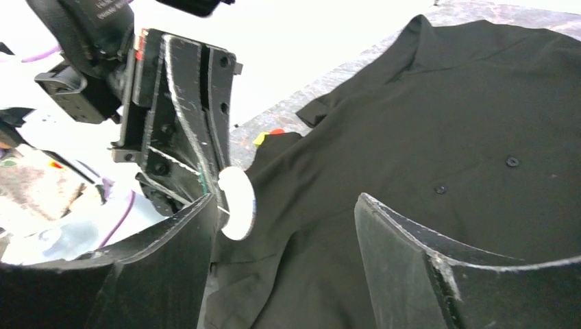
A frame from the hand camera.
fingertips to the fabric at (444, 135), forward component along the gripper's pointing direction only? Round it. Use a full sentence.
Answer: Only counting the approach direction, the fabric at (444, 135) is forward of the fingertip plane by 24 cm.
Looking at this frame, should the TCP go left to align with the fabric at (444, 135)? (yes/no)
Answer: no
